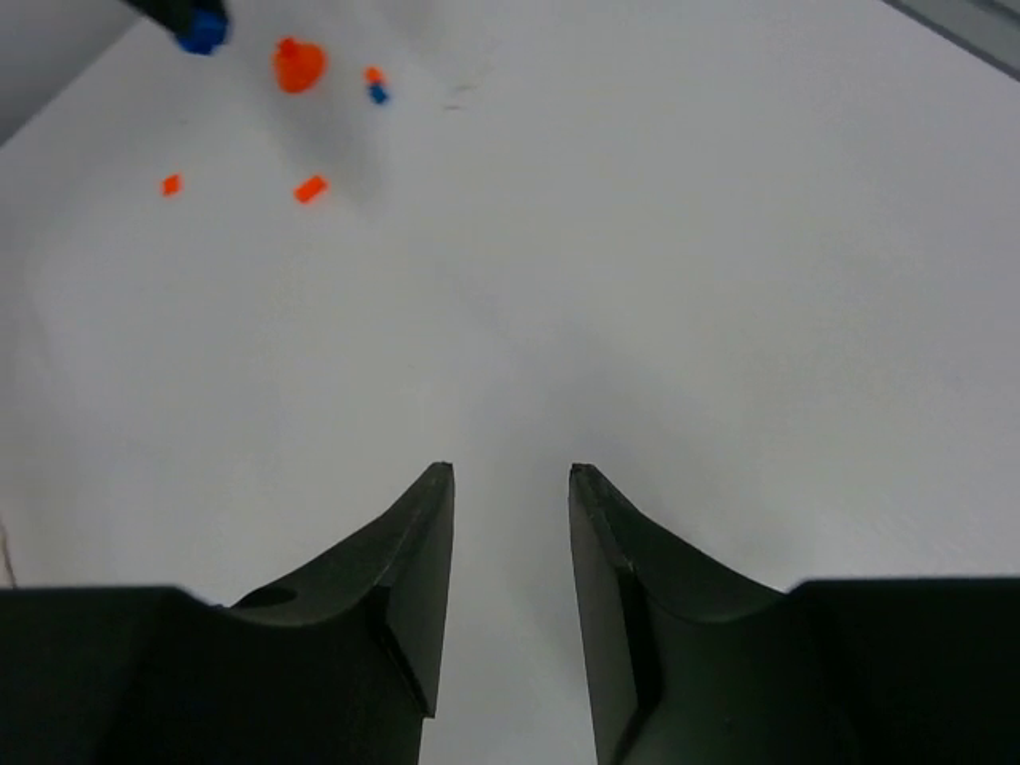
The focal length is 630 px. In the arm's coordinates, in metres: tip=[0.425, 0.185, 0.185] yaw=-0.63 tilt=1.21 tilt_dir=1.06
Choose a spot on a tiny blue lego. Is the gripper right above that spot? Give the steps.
Tiny blue lego: at (207, 35)
Going straight down, the gripper lands at: (629, 550)
Error right in the image ≈ -0.145 m
Error up in the image ≈ 0.207 m
Image right, in the arm's axes = (cos(yaw), sin(yaw)) = (cos(-0.63), sin(-0.63)) = (0.808, -0.589)
Image up, in the arm's axes = (-sin(yaw), cos(yaw)) = (0.589, 0.808)
Move = error right × image right + error up × image up = -0.145 × (0.808, -0.589) + 0.207 × (0.589, 0.808) = (0.005, 0.253) m
Goal = tip + move = (0.425, 0.185) + (0.005, 0.253) = (0.430, 0.438) m
Length of the move = √(0.005² + 0.253²) = 0.253 m
Lined up (within 0.02 m)? 0.253 ≥ 0.02, so no
